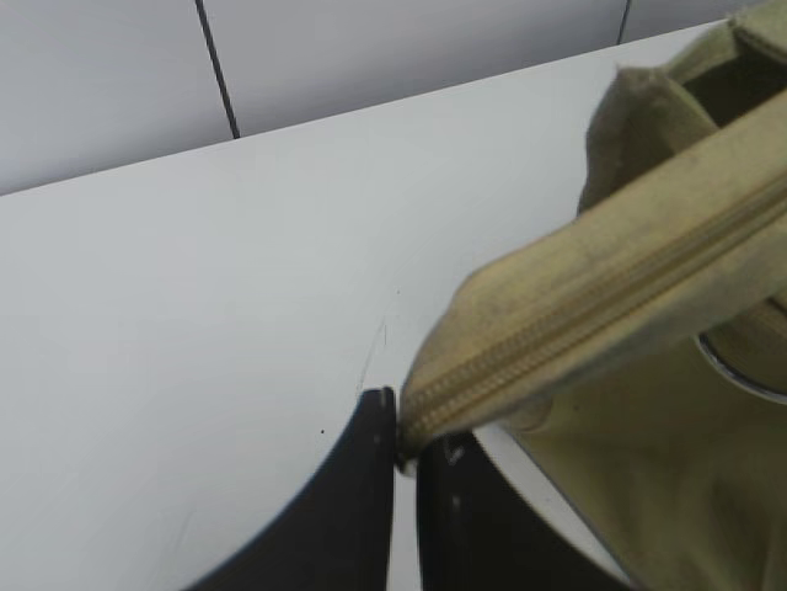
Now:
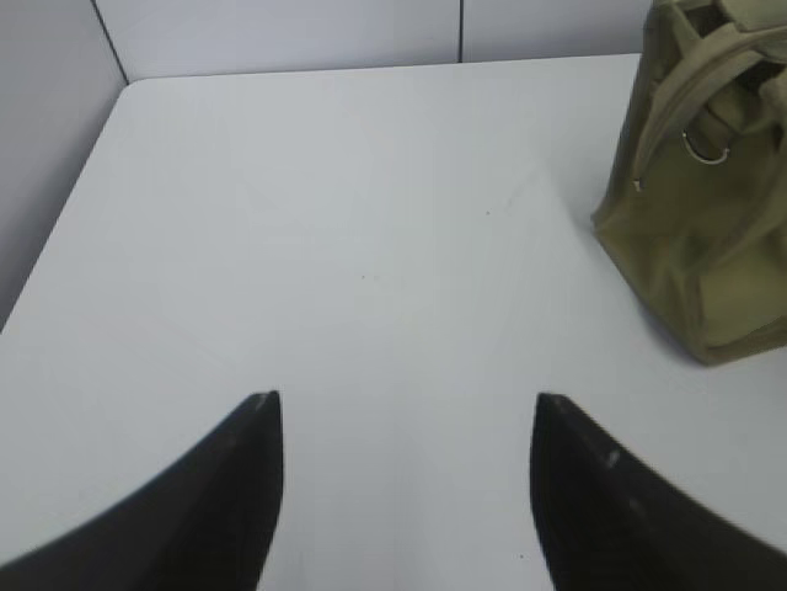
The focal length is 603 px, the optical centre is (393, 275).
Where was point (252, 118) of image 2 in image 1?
out of view
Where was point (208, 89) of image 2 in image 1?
out of view
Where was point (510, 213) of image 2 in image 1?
hidden
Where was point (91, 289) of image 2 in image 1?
out of view
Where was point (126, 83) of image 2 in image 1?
out of view
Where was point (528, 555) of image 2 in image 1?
out of view
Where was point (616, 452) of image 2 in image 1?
on the gripper
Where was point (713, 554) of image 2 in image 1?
on the gripper
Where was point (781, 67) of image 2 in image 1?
out of view
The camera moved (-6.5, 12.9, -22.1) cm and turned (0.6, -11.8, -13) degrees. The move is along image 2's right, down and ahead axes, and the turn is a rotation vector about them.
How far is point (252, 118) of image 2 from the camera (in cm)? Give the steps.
In image 1: out of view, so can't triangulate
Estimated depth ≈ 63.6 cm
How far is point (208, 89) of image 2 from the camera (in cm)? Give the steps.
In image 1: out of view, so can't triangulate
Estimated depth ≈ 68.0 cm
